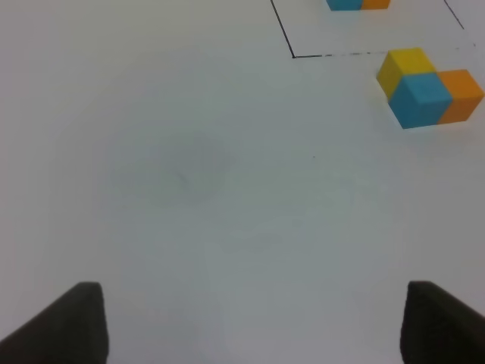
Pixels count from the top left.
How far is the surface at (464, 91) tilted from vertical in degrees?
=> 83°.
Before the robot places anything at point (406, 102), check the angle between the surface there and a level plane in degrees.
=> 86°.
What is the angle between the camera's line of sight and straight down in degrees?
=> 36°.
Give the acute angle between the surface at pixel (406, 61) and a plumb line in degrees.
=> 86°.
